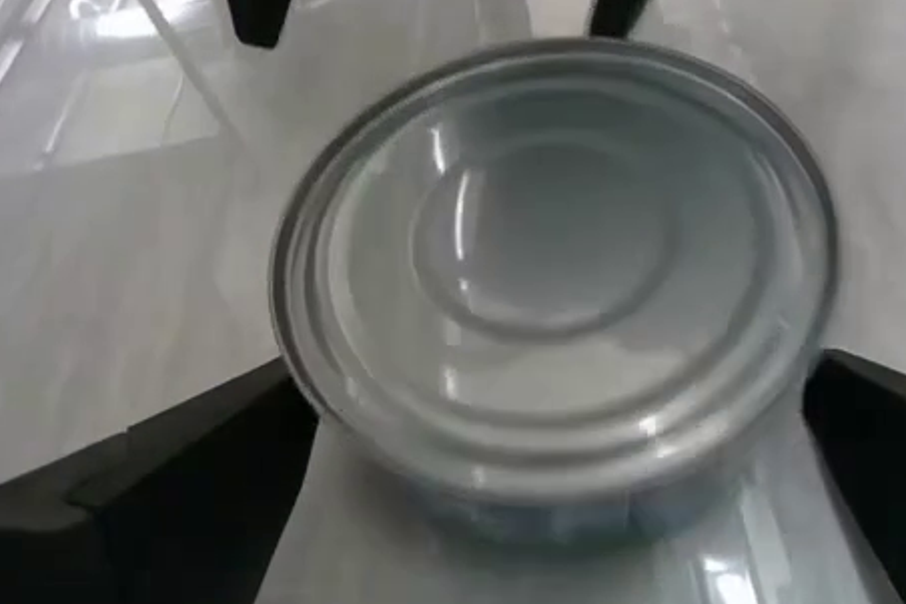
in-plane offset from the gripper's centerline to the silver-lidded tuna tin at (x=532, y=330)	Left 1 centimetre and up 2 centimetres.
